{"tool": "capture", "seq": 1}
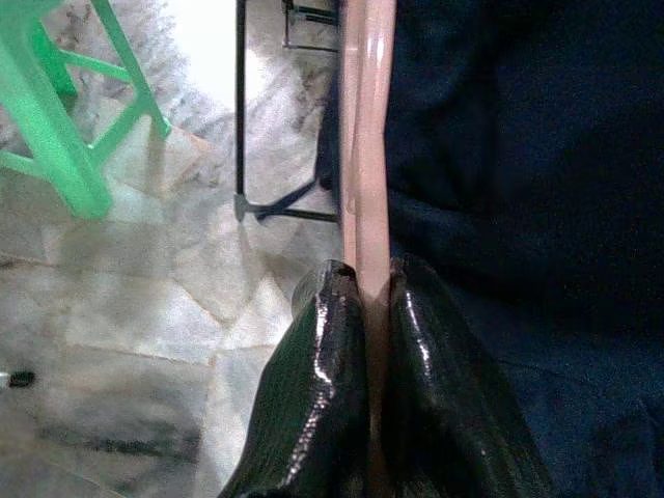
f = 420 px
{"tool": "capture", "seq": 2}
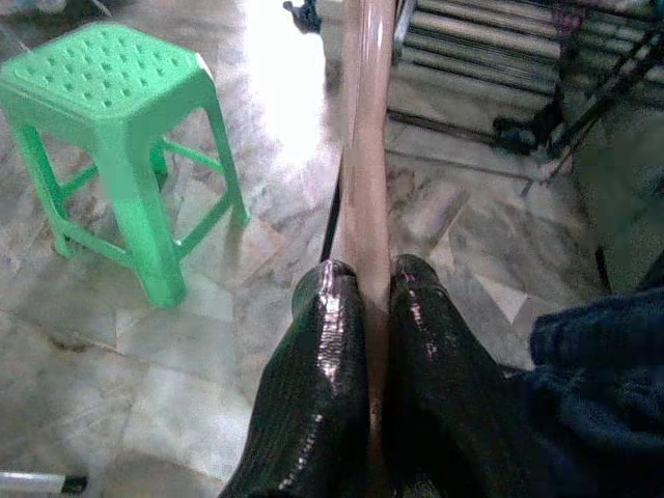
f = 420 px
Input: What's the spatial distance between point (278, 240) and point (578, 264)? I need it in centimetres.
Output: 78.4 centimeters
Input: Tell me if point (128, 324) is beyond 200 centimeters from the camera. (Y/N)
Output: N
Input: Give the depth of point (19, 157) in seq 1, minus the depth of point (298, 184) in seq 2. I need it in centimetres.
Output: -35.2 centimeters
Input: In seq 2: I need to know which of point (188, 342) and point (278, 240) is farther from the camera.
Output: point (278, 240)
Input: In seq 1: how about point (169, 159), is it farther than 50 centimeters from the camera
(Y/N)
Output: Y
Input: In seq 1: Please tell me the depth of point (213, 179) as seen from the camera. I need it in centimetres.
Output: 97.4 centimeters
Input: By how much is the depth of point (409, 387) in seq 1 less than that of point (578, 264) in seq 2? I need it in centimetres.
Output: 104.1 centimeters
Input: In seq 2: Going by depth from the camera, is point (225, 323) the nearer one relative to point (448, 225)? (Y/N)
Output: Y
